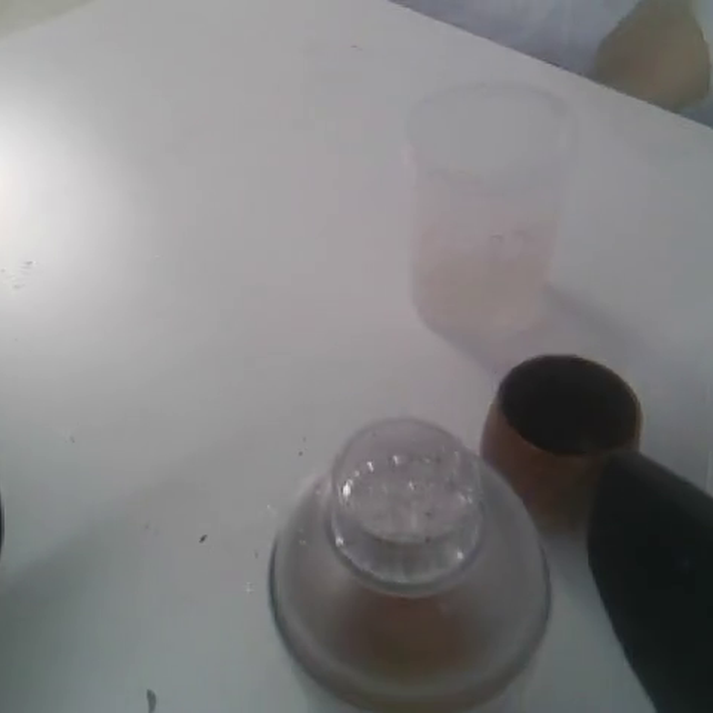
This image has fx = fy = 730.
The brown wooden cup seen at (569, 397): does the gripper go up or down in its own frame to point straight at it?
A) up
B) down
B
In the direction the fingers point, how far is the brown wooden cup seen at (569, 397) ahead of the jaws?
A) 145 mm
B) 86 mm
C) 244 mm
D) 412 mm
C
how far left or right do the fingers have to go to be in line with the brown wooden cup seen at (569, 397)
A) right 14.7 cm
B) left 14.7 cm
A
